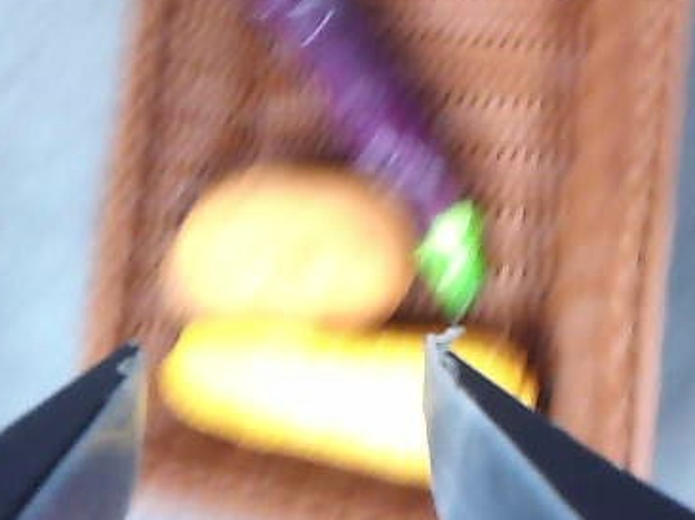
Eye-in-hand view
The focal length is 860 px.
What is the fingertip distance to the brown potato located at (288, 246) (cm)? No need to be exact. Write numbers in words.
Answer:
fifteen centimetres
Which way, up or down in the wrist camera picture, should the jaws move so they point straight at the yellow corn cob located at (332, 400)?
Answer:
down
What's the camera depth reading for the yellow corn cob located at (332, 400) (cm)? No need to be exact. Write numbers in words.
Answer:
twenty-nine centimetres
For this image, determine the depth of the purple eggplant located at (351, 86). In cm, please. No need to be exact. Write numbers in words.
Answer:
thirty centimetres
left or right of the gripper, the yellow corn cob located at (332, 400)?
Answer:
right
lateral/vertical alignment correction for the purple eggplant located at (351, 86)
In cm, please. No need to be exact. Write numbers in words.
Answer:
two centimetres to the right; zero centimetres up
